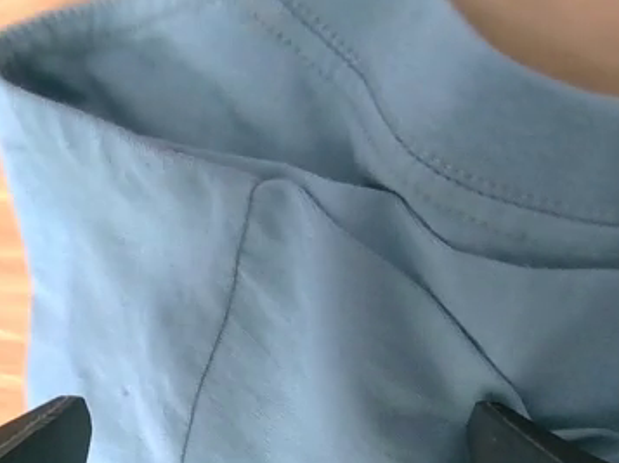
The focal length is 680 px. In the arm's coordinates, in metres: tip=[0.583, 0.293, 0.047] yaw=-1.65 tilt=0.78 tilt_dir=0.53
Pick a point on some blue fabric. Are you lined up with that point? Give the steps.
Blue fabric: pixel (321, 226)
Spot straight below the gripper: (294, 398)
Gap right in the image ≈ 0.006 m
Gap up in the image ≈ 0.040 m
Image right, in the arm's axes = (cos(yaw), sin(yaw)) = (cos(-1.65), sin(-1.65)) = (-0.079, -0.997)
Image up, in the arm's axes = (-sin(yaw), cos(yaw)) = (0.997, -0.079)
Move = gap right × image right + gap up × image up = 0.006 × (-0.079, -0.997) + 0.040 × (0.997, -0.079) = (0.039, -0.009) m
New position = tip + move = (0.583, 0.293) + (0.039, -0.009) = (0.622, 0.284) m
Length of the move = √(0.039² + (-0.009)²) = 0.040 m
Lined up (within 0.02 m)? 0.040 ≥ 0.02, so no
